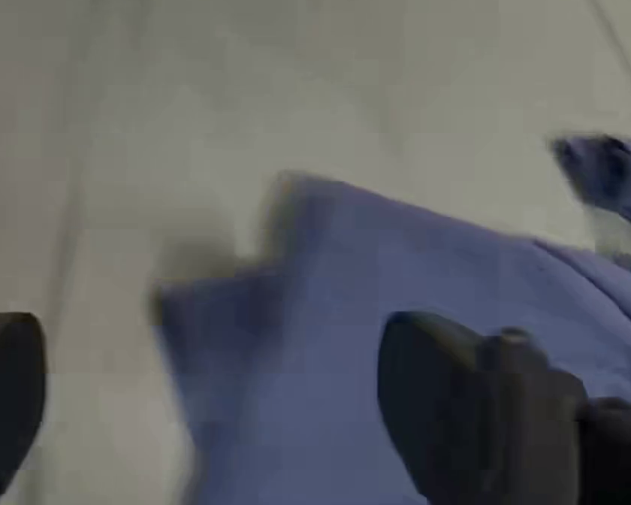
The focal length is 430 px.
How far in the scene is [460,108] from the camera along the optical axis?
244mm

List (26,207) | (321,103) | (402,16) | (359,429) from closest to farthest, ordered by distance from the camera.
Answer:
(26,207)
(359,429)
(321,103)
(402,16)

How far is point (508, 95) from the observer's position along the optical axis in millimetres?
267

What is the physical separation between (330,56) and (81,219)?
0.157 metres

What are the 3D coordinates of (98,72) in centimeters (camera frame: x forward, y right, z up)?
(17.0, -10.1, 8.3)

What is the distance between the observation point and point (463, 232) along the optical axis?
0.707ft

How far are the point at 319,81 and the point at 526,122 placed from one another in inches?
6.02

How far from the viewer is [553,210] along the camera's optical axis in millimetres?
249

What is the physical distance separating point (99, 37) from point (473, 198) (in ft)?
0.708

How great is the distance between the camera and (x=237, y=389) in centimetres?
15.9

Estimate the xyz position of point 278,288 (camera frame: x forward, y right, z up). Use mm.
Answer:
(173, -14, -15)

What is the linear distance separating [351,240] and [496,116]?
14.2 cm

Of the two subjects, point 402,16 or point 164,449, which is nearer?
point 164,449

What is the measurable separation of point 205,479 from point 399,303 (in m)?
0.106

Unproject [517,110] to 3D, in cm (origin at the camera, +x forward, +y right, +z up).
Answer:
(26.6, 14.2, 8.6)

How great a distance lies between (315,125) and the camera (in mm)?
203

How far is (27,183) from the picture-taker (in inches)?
5.76

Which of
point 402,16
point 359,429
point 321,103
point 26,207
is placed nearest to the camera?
point 26,207

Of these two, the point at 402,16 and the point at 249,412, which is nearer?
the point at 249,412

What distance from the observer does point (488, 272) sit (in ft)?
0.704

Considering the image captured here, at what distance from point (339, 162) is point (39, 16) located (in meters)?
0.176

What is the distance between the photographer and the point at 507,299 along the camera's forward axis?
0.704ft
